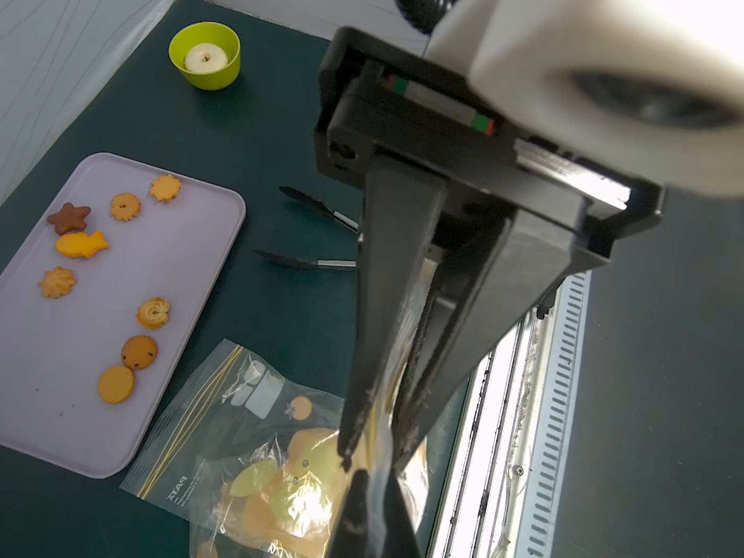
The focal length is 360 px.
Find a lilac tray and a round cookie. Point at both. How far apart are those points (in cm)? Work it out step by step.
Lilac tray: pixel (12, 383), depth ~ 44.0 cm
Round cookie: pixel (139, 353), depth ~ 45.4 cm
Difference across the image ~ 15.2 cm
Depth difference = 45.4 - 44.0 = 1.4 cm
Straight-line distance = sqrt(difference across the image**2 + depth difference**2) = sqrt(15.2**2 + 1.4**2) = 15.3 cm
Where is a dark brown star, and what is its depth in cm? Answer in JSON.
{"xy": [68, 219], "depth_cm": 50.1}
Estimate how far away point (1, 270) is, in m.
0.491
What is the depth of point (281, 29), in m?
0.671
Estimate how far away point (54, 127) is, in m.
0.576
